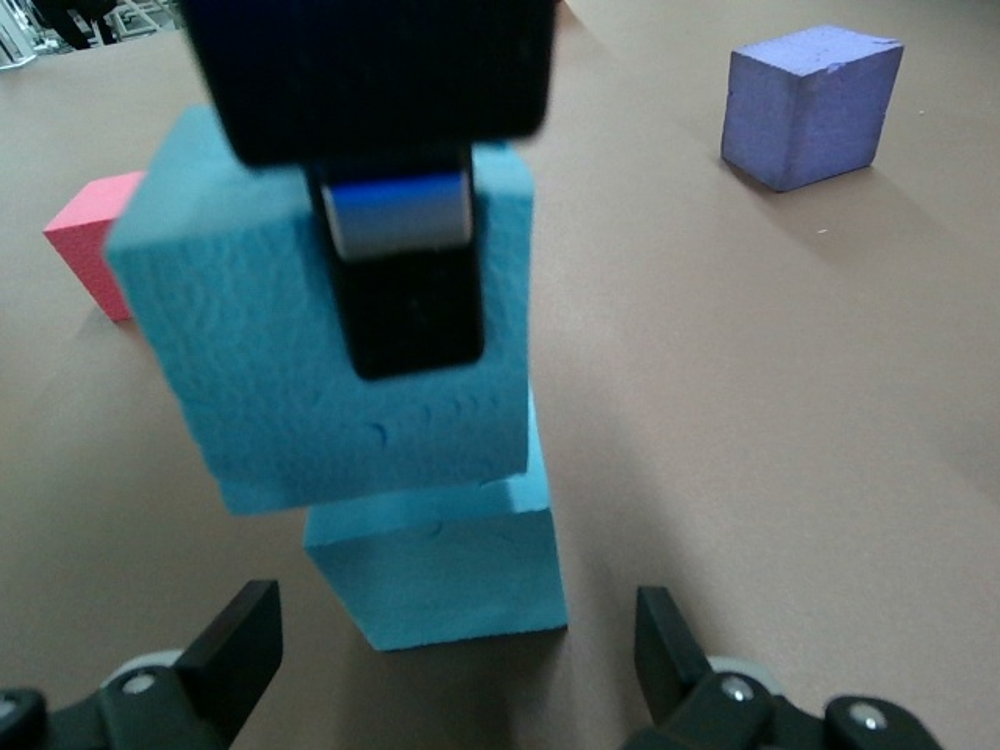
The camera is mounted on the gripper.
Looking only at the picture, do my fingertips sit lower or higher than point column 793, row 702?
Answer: Higher.
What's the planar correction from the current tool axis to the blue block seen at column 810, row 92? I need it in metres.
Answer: Right: 0.164 metres and up: 0.184 metres.
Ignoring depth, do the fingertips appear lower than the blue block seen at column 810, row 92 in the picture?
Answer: Yes.
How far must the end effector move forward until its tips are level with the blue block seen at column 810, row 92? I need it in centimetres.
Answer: 15.4 centimetres.
